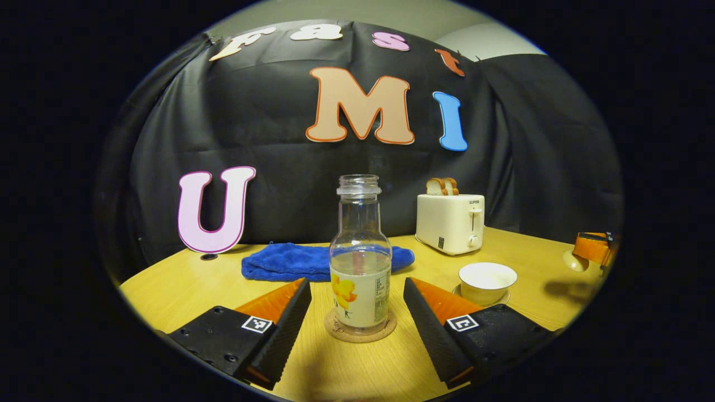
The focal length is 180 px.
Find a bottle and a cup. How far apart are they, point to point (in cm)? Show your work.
Bottle: at (361, 250), depth ≈ 13.2 cm
Cup: at (487, 278), depth ≈ 17.7 cm
Gap across the image ≈ 19.3 cm
Depth gap = 17.7 - 13.2 = 4.5 cm
Distance = √(gap across the image² + depth gap²) = √(19.3² + 4.5²) = 19.8 cm
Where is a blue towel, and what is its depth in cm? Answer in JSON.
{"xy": [286, 261], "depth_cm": 30.5}
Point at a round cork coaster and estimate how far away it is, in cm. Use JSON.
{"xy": [331, 325], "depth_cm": 16.4}
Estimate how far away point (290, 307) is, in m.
0.093
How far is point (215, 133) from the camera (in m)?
0.372
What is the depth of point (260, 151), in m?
0.433
